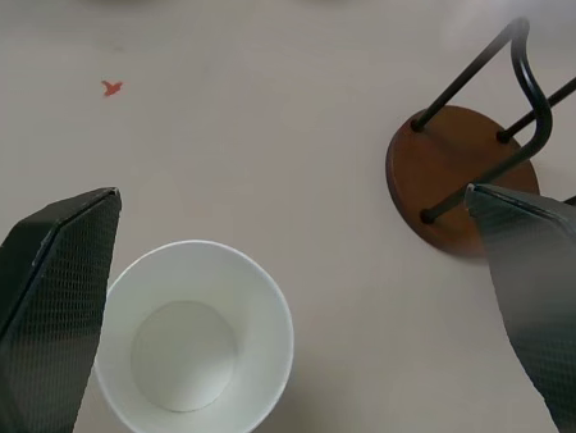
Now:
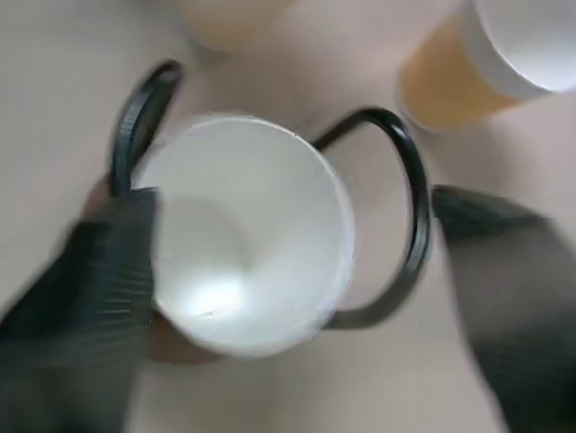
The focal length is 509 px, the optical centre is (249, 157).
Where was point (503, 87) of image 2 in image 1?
out of view
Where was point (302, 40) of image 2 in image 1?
out of view
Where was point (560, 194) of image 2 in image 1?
out of view
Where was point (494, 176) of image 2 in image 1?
out of view
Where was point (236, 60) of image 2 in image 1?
out of view
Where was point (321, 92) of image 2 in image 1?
out of view
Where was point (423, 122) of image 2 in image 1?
out of view
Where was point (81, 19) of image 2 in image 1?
out of view
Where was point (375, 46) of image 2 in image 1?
out of view
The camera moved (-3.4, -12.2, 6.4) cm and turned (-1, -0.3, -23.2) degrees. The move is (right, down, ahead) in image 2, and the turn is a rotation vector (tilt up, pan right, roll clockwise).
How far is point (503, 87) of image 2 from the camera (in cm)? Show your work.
Match in image 1: out of view, so can't triangulate
Depth by eye ≈ 25.9 cm
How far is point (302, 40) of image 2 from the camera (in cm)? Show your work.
Match in image 1: out of view, so can't triangulate
Depth by eye ≈ 30.5 cm
